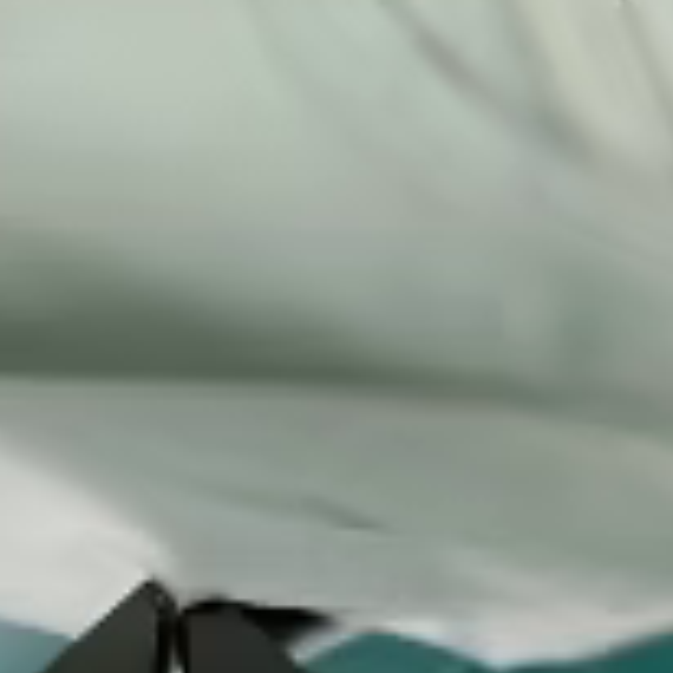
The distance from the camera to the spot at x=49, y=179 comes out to 31cm.
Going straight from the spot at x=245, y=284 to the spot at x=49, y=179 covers 5cm.
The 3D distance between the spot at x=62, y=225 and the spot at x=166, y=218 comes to 2cm.
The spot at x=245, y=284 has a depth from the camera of 31cm.
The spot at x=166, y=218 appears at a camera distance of 31cm.
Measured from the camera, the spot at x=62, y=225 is 31cm away.
